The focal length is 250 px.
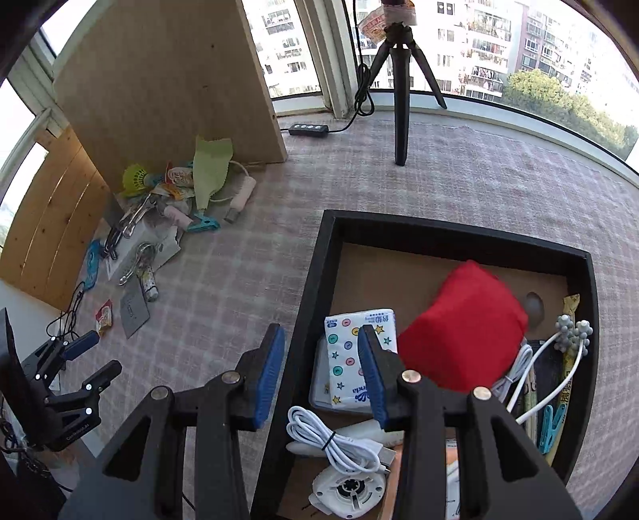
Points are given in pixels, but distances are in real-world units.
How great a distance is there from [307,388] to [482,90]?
20.37 inches

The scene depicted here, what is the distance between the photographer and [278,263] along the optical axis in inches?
11.06

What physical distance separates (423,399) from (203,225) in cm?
33.8

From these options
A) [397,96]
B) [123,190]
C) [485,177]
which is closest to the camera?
[397,96]

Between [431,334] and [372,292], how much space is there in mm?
84

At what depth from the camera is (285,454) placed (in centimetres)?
16.9

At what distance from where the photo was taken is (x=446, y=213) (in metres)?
0.259

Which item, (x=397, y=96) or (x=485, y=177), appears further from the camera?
(x=485, y=177)

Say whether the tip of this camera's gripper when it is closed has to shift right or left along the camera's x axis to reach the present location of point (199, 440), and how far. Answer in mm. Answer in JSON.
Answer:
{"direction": "left", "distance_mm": 33}

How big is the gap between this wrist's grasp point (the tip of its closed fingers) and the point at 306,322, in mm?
70

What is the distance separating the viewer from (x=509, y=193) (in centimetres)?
24.8

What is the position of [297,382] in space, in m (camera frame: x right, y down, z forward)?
(-0.019, 0.093, 0.182)

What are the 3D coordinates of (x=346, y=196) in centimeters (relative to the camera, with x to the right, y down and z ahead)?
(3.2, -8.7, 29.6)

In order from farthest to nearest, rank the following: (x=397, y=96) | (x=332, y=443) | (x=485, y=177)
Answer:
(x=485, y=177) → (x=397, y=96) → (x=332, y=443)

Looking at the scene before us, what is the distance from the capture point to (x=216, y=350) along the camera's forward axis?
25.6 cm

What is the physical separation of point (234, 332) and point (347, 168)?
0.253 meters

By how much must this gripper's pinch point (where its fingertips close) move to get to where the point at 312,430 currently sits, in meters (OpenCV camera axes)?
(-0.007, 0.084, 0.022)

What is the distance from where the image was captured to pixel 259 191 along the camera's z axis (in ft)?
1.095

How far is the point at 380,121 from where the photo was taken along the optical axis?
34.3 cm

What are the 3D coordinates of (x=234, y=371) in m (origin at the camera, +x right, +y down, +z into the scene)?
(-0.030, 0.037, 0.078)

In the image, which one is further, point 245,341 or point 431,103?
point 431,103

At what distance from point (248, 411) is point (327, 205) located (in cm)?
26.4

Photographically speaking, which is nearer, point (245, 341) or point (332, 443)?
point (332, 443)

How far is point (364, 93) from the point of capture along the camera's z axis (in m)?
0.260

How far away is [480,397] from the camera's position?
0.196 feet

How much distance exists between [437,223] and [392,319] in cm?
10.1

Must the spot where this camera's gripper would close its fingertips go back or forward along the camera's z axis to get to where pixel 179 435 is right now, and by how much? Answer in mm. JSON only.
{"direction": "back", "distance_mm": 75}
